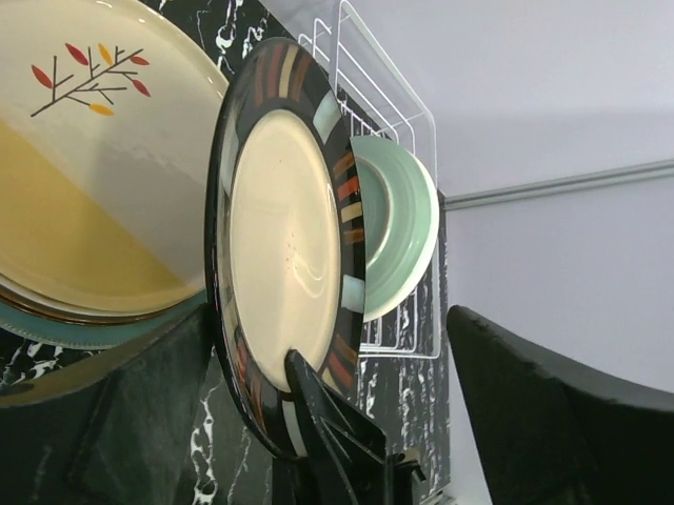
If this photo were rotated 90 degrees counterclockwise, would the leaf motif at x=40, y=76 end up nearer the top or bottom?
bottom
After giving the photo a quarter turn to the left, is the gripper below or above the leaf motif?
above
